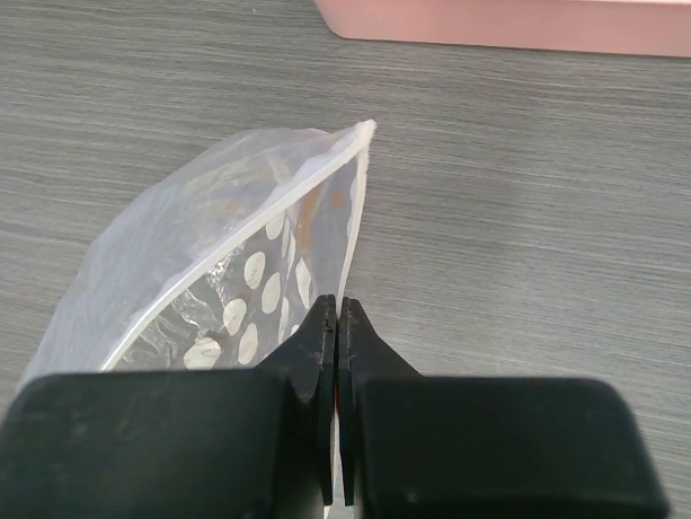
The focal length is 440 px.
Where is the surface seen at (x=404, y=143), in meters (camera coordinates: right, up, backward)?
(0.044, 0.087, -0.333)

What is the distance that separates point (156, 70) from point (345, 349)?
356 millimetres

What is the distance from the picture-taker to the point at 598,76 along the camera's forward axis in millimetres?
311

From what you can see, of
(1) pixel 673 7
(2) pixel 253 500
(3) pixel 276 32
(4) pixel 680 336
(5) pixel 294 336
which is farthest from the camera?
(3) pixel 276 32

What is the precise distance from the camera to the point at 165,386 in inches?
1.34

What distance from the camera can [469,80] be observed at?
0.325 m

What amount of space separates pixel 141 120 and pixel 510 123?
294 millimetres

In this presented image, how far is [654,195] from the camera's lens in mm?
307

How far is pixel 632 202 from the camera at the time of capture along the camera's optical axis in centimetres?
30.9

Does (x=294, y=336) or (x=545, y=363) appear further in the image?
(x=545, y=363)

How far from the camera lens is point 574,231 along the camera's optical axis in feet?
1.033

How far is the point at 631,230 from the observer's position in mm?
309

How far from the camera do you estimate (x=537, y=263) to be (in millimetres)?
319

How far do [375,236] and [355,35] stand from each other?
0.494ft

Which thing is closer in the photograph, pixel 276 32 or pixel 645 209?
pixel 645 209

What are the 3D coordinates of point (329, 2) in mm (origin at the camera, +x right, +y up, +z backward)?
(-10, 163, -277)

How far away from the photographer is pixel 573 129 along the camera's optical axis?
1.031ft

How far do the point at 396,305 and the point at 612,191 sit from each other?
175 mm

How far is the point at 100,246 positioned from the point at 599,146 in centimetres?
39.6

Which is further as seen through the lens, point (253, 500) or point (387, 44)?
point (387, 44)

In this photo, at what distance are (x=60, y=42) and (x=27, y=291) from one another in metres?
0.217

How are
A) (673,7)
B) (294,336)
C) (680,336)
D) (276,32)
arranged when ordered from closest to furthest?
(294,336) → (673,7) → (680,336) → (276,32)

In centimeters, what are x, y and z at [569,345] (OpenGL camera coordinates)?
(16.2, -6.2, -31.6)
